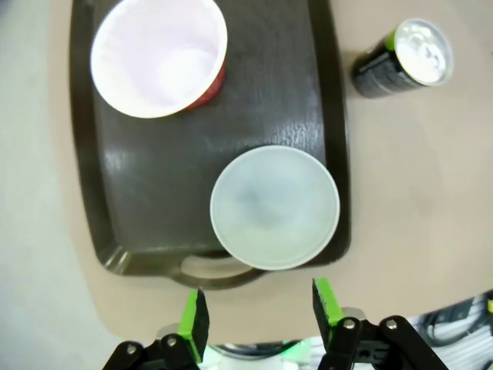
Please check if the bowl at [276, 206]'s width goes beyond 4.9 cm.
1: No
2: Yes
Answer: 2: Yes
